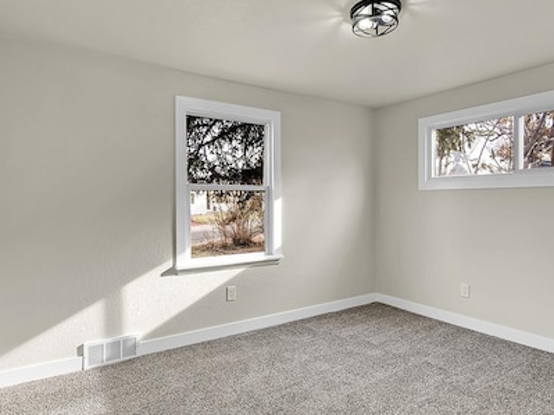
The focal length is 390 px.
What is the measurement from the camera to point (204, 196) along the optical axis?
3.54m

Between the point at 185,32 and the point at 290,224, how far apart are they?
2.12 meters

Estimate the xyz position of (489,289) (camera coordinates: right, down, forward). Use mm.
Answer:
(1942, 751, 3704)

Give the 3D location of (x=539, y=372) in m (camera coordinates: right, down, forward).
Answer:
(1.87, 1.18, 2.90)

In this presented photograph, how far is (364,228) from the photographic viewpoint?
467cm

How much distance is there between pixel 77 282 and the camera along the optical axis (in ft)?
9.20

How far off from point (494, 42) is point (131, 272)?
3.15 meters

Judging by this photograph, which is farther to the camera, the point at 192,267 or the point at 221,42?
the point at 192,267

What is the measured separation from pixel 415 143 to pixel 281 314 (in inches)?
90.5

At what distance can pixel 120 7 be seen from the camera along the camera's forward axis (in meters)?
2.22

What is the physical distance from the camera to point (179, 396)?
248cm

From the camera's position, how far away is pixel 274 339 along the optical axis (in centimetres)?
350

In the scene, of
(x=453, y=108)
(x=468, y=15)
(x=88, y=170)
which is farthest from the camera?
(x=453, y=108)

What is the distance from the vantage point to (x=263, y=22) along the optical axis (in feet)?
8.02

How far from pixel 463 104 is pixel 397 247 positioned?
1639mm

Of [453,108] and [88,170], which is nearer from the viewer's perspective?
[88,170]

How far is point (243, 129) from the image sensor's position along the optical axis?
148 inches

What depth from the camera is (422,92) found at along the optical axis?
4.05 meters

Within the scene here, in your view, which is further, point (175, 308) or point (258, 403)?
point (175, 308)

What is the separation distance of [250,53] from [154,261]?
179 cm

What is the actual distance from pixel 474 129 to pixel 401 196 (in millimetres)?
985

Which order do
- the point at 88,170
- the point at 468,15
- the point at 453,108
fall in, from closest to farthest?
the point at 468,15, the point at 88,170, the point at 453,108

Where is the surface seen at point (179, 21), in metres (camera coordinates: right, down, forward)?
(-0.60, -1.15, 2.40)
